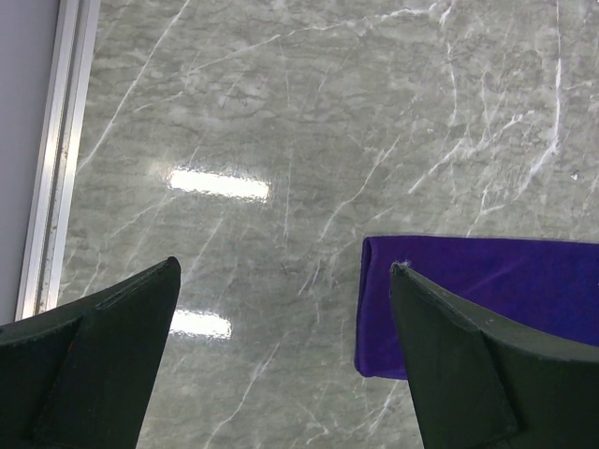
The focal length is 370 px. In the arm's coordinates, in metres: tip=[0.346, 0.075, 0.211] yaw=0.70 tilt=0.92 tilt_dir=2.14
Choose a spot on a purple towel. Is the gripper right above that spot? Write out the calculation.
Purple towel: at (539, 282)
Spot straight below the gripper: (257, 250)
Offset right in the picture ≈ 0.301 m
Offset up in the picture ≈ -0.034 m
Picture right, in the arm's axes = (cos(yaw), sin(yaw)) = (cos(0.70), sin(0.70)) = (0.765, 0.644)
Picture up, in the arm's axes = (-sin(yaw), cos(yaw)) = (-0.644, 0.765)
Move = offset right · picture right + offset up · picture up = 0.301 · (0.765, 0.644) + (-0.034) · (-0.644, 0.765) = (0.252, 0.168) m
Goal = tip + move = (0.346, 0.075) + (0.252, 0.168) = (0.598, 0.243) m
Length of the move = √(0.252² + 0.168²) = 0.303 m
Lined up (within 0.02 m)? 0.303 ≥ 0.02, so no
